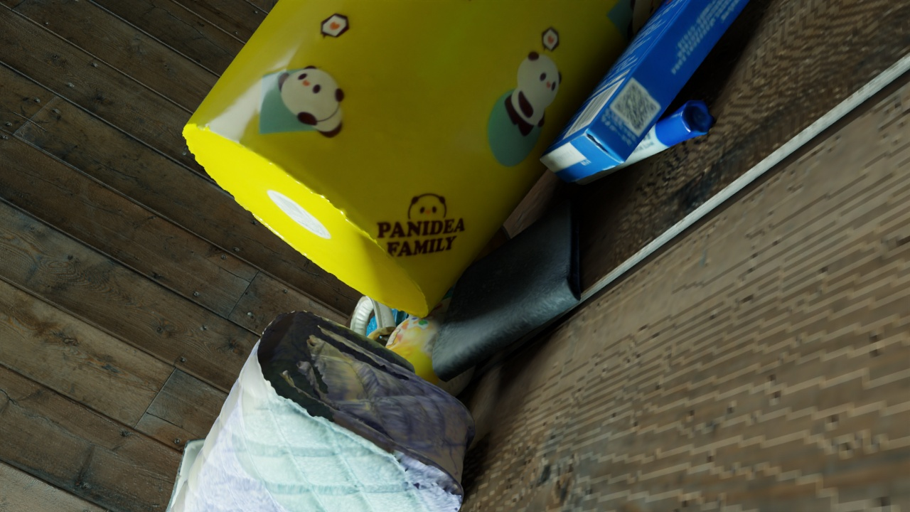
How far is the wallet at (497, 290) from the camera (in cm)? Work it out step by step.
Edge pixels: (432, 351), (577, 251)
Actual size ≈ 10.8 cm
Apparent size = sqrt((577 - 432)^2 + (351 - 251)^2) = 176 px
Focal length ≈ 650 px
Distance from the camera = focal length * actual size / apparent size = 650 * 10.8 / 176 = 39.9 cm
